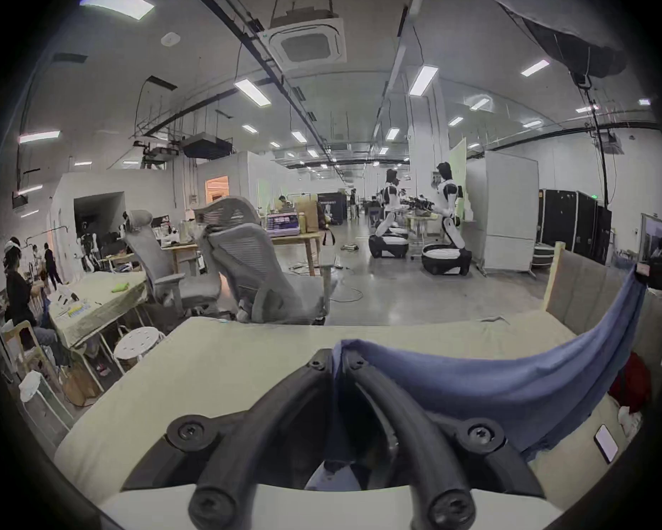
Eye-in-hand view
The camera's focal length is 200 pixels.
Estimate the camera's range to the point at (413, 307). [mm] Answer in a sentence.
From where the picture was taken, the point at (413, 307) is about 1818 mm away.

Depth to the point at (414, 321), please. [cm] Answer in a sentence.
The point at (414, 321) is at a depth of 160.0 cm.

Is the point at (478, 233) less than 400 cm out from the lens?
yep

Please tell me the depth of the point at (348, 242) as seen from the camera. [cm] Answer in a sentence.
Along the camera's viewing axis, the point at (348, 242) is 467.5 cm out.

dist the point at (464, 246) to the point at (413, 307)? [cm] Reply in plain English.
Straight-line distance, the point at (464, 246) to the point at (413, 307): 139.5 cm.

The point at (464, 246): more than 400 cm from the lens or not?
nope

